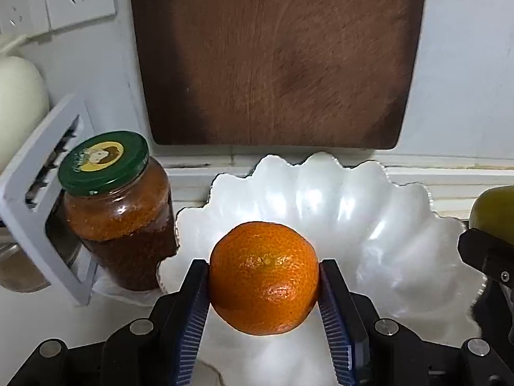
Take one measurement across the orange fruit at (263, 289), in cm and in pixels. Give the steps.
True size ≈ 4.2 cm
Opposite edges: (263, 221), (263, 335)
Size in the image = 335 − 221 = 114 px
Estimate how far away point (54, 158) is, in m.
0.26
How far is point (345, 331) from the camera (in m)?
0.07
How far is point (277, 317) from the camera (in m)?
0.10
